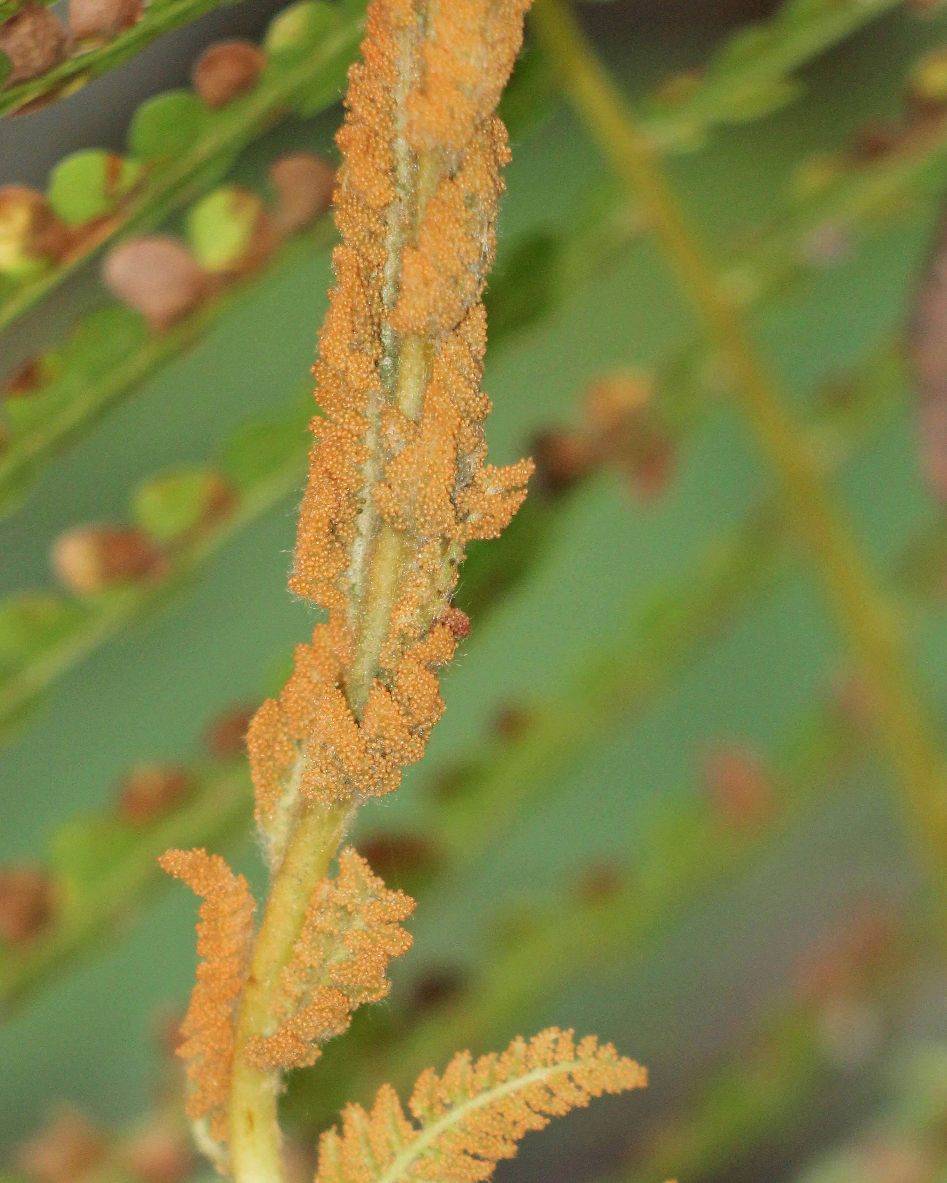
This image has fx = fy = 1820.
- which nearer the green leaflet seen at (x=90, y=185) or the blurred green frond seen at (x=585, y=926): the green leaflet
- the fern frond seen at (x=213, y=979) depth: 11.4 cm
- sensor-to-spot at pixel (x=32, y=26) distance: 11.4 cm
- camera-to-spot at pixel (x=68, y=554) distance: 15.4 cm
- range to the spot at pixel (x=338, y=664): 10.9 cm
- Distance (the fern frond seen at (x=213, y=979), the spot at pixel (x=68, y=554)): 5.2 cm
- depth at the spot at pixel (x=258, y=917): 11.4 cm
